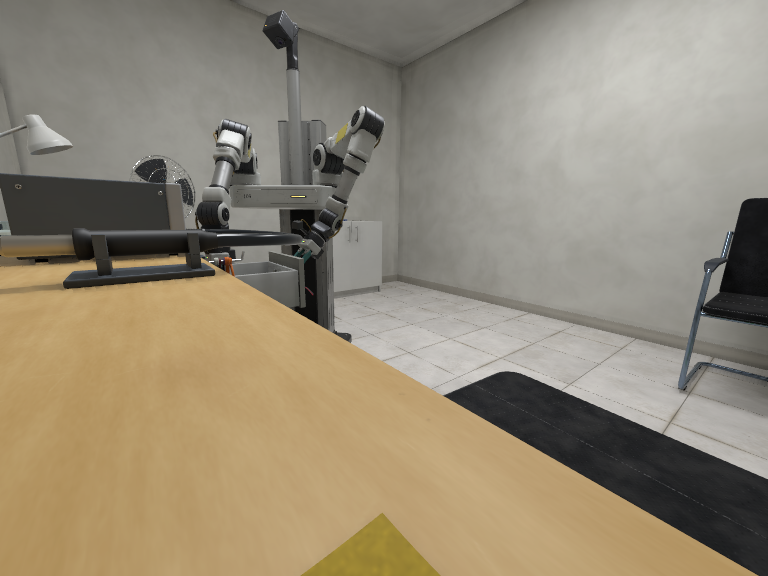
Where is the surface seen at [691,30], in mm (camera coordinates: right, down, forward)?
(1846, -1546, 1929)

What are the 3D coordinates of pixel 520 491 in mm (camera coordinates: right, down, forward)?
(41, 61, 96)

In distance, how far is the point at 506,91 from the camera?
2869 mm

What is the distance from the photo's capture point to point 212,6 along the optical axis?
262.6cm

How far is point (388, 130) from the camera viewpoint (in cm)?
388.2

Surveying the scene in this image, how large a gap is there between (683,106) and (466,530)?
9.536ft

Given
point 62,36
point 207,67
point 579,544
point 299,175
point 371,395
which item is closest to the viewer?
point 579,544

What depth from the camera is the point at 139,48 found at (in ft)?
7.877

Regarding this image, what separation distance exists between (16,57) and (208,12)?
132.6 cm

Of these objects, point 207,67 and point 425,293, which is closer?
point 207,67

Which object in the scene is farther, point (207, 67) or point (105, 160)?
point (207, 67)

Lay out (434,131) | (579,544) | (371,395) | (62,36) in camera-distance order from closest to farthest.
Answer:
1. (579,544)
2. (371,395)
3. (62,36)
4. (434,131)

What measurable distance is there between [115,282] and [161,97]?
2989mm

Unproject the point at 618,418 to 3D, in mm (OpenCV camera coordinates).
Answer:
(455, 253, 623)

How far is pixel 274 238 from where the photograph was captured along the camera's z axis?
0.525 metres

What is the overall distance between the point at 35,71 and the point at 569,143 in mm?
3781

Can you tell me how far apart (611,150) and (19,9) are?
4.024 m

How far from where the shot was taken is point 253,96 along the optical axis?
2924 millimetres

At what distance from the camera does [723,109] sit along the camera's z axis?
1.866 meters

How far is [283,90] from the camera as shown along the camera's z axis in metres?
3.072

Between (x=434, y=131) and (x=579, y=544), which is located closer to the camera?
(x=579, y=544)

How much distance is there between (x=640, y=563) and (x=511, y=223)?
3.186 meters

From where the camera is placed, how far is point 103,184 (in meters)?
0.565
